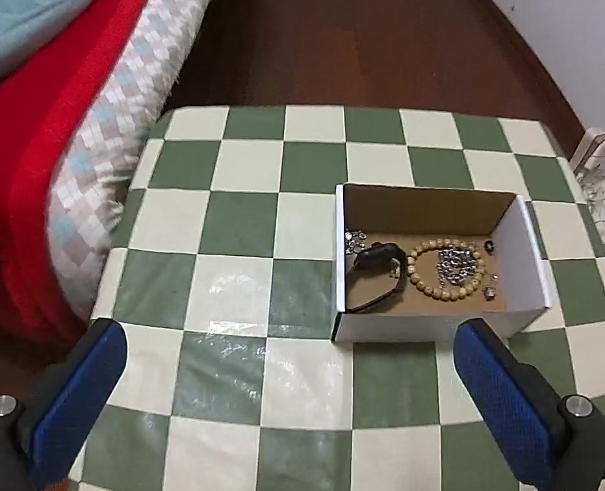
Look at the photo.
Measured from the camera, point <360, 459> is 28 cm away.
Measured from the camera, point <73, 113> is 43 cm away.
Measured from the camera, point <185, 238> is 39 cm away.
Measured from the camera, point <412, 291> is 36 cm away.
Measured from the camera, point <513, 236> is 34 cm away.
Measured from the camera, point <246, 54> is 128 cm away.
